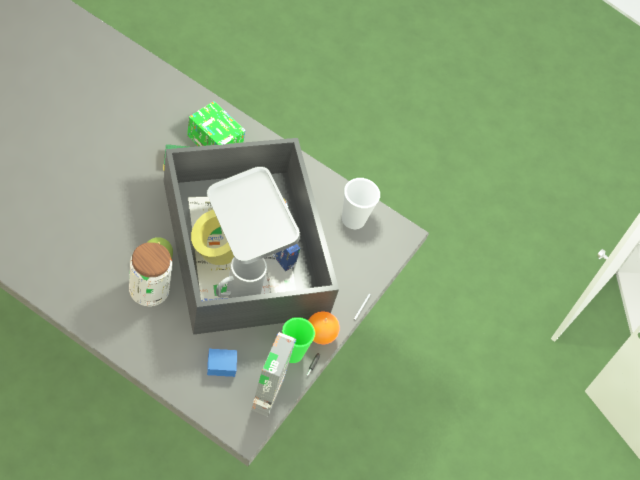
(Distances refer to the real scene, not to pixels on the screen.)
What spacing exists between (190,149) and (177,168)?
6.6 cm

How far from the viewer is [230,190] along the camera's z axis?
2.482 metres

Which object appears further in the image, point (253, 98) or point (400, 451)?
point (253, 98)

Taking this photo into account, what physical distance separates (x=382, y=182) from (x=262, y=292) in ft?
3.505

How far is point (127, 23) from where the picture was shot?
3.617 metres

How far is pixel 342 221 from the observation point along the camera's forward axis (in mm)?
2596

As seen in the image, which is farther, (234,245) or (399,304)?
(399,304)

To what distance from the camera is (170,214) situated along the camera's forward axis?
8.276 feet

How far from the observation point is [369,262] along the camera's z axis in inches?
100.33

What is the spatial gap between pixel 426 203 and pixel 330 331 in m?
1.133

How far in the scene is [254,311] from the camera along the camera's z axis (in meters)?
2.353

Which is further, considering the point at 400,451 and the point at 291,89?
the point at 291,89

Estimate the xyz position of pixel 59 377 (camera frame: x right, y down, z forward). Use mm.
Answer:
(-675, 356, 2925)

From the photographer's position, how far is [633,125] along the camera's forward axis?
3731 mm

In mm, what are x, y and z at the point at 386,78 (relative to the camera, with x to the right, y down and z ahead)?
(216, -525, 3668)

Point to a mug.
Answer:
(245, 273)

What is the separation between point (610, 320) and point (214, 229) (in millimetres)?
1371

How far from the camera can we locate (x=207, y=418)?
89.84 inches
